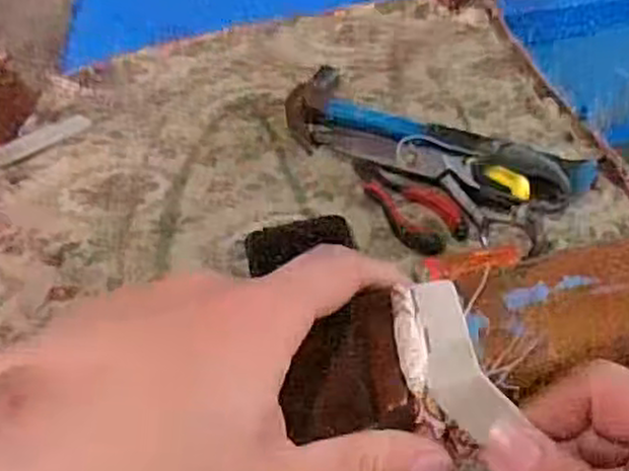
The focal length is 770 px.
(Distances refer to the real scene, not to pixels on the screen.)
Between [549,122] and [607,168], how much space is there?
75 mm

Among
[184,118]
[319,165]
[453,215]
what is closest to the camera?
[453,215]

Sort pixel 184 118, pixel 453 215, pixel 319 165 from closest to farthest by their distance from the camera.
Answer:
1. pixel 453 215
2. pixel 319 165
3. pixel 184 118

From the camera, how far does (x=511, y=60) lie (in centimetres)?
74.8

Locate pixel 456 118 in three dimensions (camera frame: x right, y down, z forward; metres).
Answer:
(0.130, -0.104, 0.691)

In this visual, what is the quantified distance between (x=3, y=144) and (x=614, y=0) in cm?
97.0

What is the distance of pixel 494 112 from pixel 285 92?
0.643 feet

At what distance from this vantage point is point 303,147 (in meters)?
0.679

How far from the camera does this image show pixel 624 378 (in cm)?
20.3

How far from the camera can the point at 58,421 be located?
0.569 feet

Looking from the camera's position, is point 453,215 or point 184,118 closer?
point 453,215

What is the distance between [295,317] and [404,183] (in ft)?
1.402

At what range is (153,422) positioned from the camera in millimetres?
181

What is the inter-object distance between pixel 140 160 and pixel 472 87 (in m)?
0.306

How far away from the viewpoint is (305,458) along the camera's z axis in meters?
0.193

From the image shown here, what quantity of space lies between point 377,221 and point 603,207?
18.4 cm

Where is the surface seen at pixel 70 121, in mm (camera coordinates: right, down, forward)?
(-215, -100, 741)

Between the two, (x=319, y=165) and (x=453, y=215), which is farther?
(x=319, y=165)

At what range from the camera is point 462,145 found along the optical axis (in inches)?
23.69

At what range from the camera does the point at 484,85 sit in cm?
72.2

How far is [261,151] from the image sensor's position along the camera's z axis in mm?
683

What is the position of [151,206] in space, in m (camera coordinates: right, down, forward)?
(-0.128, -0.021, 0.647)
